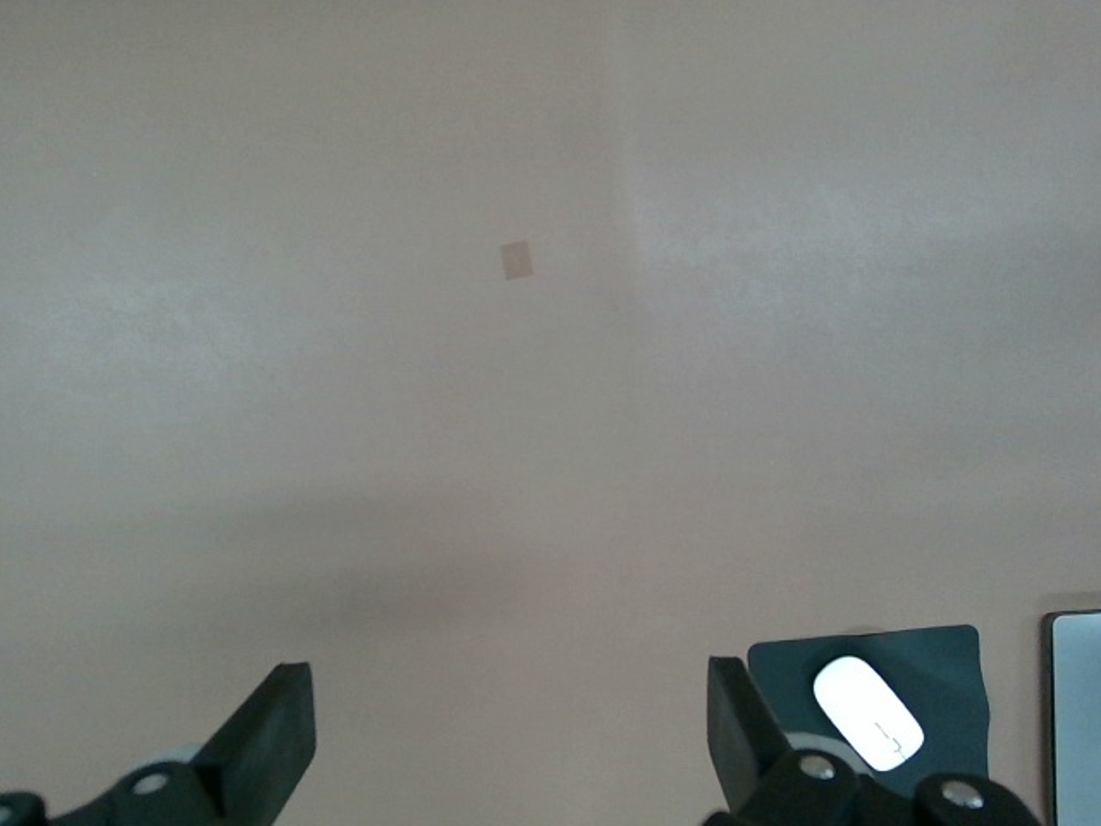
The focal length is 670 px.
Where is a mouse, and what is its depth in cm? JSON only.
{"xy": [857, 701], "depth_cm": 57.9}
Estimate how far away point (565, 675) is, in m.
0.597
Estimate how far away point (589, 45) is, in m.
0.551
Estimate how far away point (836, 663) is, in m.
0.581
